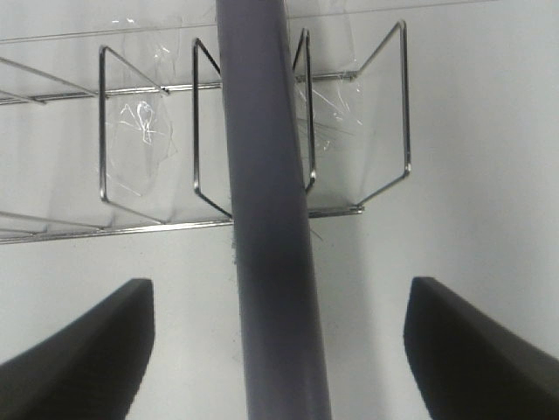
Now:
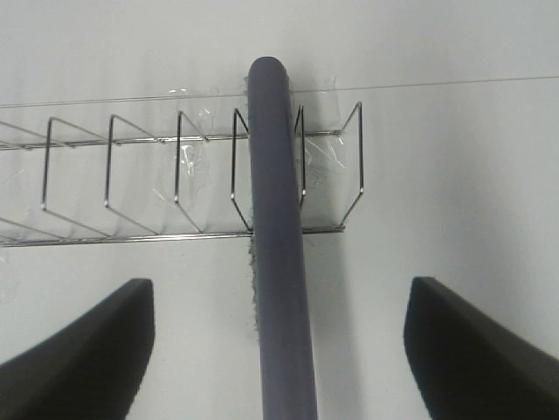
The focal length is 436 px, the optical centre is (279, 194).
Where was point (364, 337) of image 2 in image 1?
[392, 354]
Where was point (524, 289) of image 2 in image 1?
out of view
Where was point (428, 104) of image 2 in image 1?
[477, 30]
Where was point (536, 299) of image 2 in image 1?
out of view
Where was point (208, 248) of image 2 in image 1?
[177, 244]
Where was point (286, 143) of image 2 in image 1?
[279, 95]
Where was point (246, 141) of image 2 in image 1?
[220, 92]
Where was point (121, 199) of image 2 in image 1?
[51, 181]
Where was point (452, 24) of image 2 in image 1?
out of view
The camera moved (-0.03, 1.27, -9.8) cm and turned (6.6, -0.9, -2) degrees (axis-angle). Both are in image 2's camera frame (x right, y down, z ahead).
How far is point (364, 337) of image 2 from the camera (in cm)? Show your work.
Match in image 1: (392, 354)
Lens distortion: small
With the camera's turn undone = (392, 354) rotated by (-6.6, 0.9, 2) degrees = (399, 419)
Parallax in y = 419 - 337 = 82 px
Pixels from centre = 419 - 194 = 225 px
Depth = (focal length * move down - pixels from centre * move ahead) / parallax = (436 * 1.27 - 225 * (-9.8)) / 82 = (553.72 - (-2205)) / 82 = 2758.72 / 82 = 33.6 cm
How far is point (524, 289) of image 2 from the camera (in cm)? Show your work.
Match in image 1: out of view, so can't triangulate
Estimated depth: about 34.3 cm
